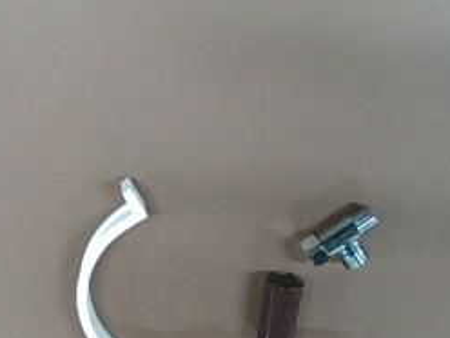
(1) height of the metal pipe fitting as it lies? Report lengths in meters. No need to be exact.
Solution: roughly 0.02 m
